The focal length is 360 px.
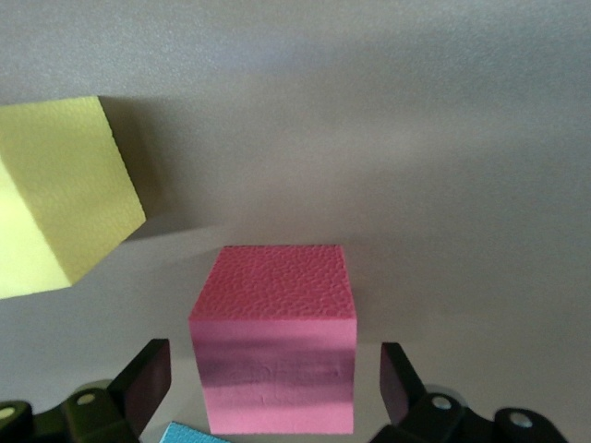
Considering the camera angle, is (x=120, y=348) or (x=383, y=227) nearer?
(x=383, y=227)

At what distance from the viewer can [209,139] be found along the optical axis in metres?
0.159

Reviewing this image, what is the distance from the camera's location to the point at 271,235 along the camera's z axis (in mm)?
177

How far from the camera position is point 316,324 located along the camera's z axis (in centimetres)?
12.5

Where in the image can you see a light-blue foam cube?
[189, 434]

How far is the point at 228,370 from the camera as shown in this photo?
135 mm

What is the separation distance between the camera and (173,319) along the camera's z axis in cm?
20.0

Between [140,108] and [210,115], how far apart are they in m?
0.030

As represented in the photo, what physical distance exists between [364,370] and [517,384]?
0.091 m

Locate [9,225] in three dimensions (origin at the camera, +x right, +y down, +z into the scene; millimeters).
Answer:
(-91, 0, 112)

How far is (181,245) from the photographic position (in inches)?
7.12

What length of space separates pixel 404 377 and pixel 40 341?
0.209 m

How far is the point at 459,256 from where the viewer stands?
0.177m

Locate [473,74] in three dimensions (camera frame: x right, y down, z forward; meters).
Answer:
(0.071, -0.061, 0.144)

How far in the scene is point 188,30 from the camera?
0.142 m

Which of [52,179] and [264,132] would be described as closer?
[52,179]

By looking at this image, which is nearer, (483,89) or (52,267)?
(52,267)

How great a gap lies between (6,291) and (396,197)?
6.17 inches
